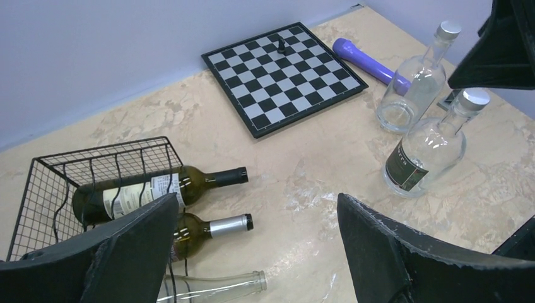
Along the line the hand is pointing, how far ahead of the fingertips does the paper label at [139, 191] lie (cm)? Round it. 17 cm.
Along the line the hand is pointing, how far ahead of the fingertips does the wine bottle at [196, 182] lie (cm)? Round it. 20 cm.
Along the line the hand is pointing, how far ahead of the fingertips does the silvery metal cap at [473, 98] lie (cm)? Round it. 20 cm.
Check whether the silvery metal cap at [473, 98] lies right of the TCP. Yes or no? Yes.
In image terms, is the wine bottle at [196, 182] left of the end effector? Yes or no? Yes.
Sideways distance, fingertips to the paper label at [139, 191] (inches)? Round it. Left 8 in.
